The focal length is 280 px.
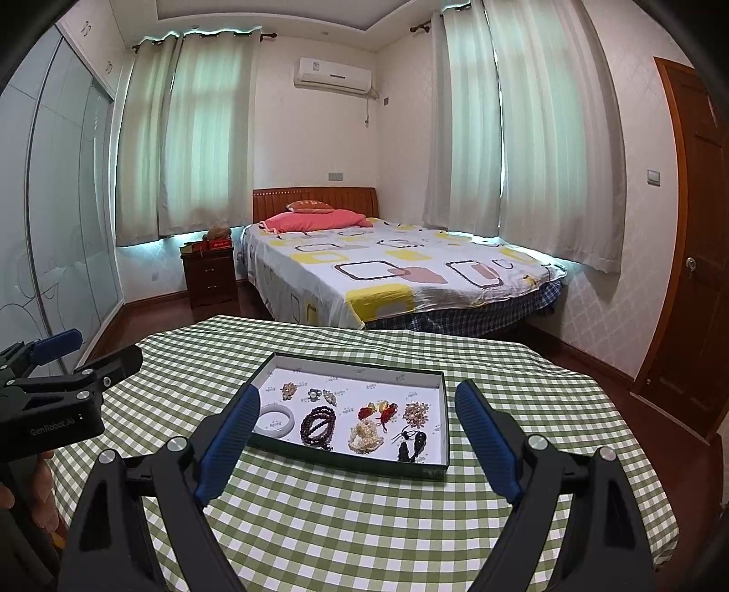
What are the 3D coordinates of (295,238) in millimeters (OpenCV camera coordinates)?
(-399, -494, 1776)

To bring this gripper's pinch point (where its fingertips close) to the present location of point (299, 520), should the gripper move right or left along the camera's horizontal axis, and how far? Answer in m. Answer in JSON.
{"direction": "left", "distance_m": 0.065}

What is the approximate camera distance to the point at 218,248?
6.681 ft

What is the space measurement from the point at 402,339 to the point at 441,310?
0.919 feet

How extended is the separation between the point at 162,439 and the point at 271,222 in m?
2.161

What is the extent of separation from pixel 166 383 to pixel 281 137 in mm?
2630

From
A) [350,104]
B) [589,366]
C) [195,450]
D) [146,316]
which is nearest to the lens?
[195,450]

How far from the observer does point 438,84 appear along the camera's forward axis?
1.639 metres

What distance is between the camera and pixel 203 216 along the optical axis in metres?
2.124

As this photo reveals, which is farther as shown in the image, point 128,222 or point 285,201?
point 285,201

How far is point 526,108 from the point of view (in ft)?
3.813

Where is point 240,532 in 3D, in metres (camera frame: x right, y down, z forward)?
(-0.129, 0.245, 0.220)

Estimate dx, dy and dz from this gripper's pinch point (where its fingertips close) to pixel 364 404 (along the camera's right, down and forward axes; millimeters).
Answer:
(12, 113, 313)

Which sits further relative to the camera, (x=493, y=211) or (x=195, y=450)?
(x=493, y=211)

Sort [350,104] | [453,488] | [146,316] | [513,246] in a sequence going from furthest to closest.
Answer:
1. [350,104]
2. [146,316]
3. [513,246]
4. [453,488]

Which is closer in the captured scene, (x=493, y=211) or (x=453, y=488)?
(x=453, y=488)

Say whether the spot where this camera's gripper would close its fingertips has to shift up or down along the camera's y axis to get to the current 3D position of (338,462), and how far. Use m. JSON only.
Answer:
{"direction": "down", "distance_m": 0.147}

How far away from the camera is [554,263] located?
4.504 ft

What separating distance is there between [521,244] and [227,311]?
218.3 centimetres

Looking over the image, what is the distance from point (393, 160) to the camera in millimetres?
2579

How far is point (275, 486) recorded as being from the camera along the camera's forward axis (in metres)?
0.289

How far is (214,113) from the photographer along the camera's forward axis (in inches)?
70.59

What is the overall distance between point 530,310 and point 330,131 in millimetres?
2549

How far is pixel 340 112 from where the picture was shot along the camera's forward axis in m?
2.432

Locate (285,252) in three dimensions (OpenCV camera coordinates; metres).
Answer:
(-0.342, -0.295, 1.300)

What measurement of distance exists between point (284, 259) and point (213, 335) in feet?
2.104

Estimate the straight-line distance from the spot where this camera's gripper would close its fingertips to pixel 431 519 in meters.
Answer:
0.246
